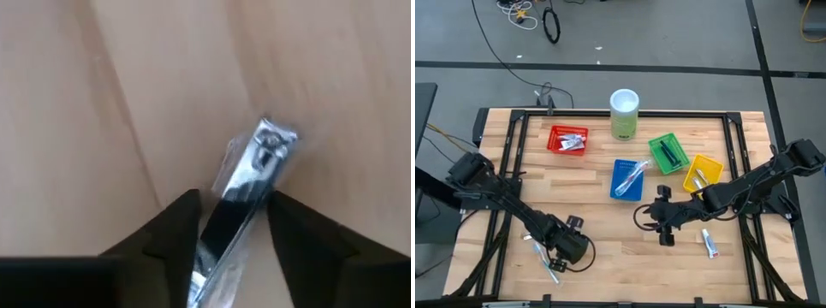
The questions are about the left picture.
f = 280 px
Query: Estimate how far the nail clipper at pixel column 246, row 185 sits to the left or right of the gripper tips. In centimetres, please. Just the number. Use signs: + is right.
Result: 0.3
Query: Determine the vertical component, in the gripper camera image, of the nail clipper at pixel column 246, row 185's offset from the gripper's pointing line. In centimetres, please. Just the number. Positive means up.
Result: 1.2
